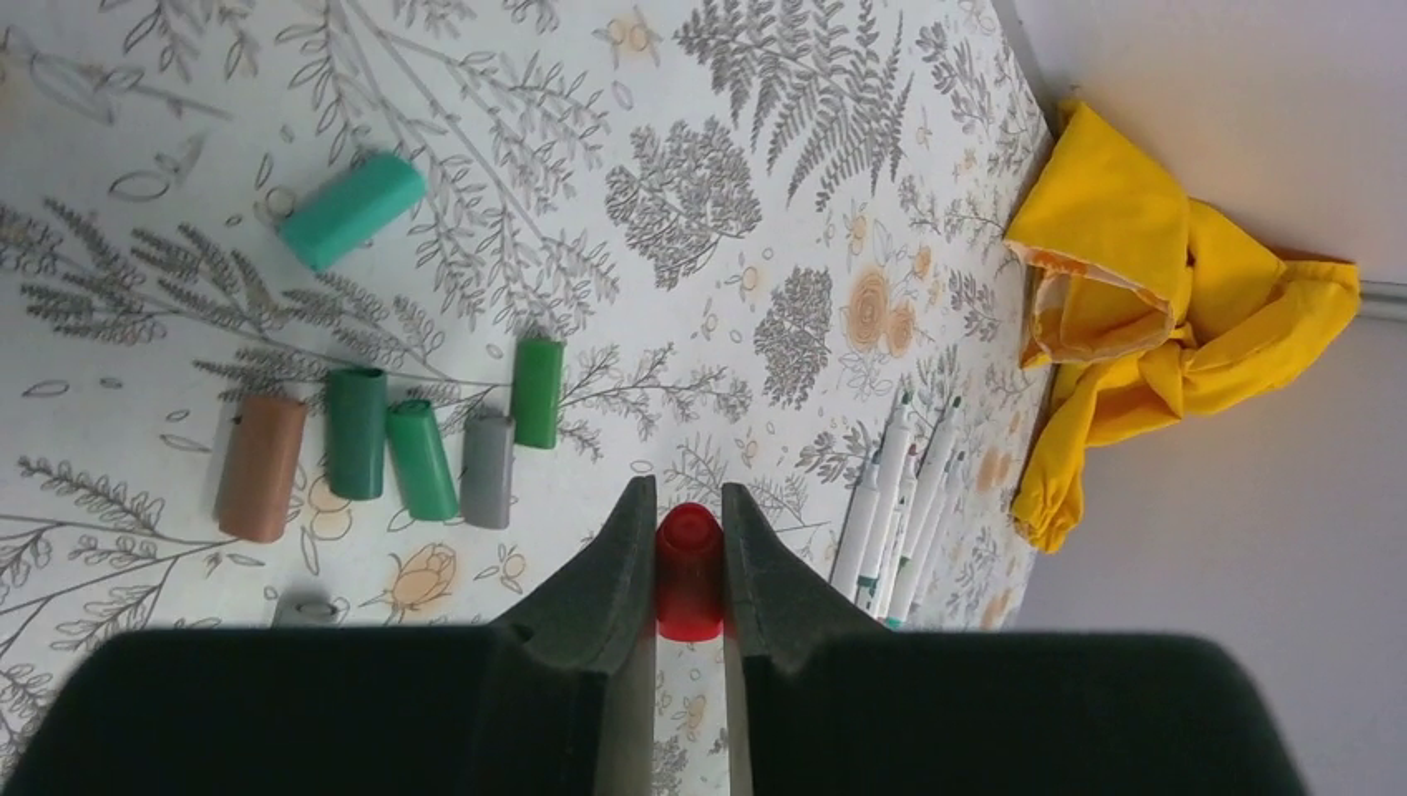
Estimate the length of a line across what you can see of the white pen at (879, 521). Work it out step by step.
True size ≈ 11.3 cm
Opposite edges: (866, 591), (905, 394)
Apparent size = √((905 - 866)² + (591 - 394)²) = 201 px
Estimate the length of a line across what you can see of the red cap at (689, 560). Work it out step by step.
True size ≈ 2.5 cm
Opposite edges: (689, 503), (689, 640)
Apparent size = 640 - 503 = 137 px
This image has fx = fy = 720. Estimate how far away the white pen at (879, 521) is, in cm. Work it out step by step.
Distance = focal length × true size / apparent size = 720 × 11.3 / 201 = 40.5 cm
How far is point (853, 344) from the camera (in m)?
0.346
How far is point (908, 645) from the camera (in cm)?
3.4
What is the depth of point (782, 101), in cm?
26.3
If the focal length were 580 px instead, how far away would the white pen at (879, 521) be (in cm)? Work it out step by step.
Distance = focal length × true size / apparent size = 580 × 11.3 / 201 = 32.6 cm
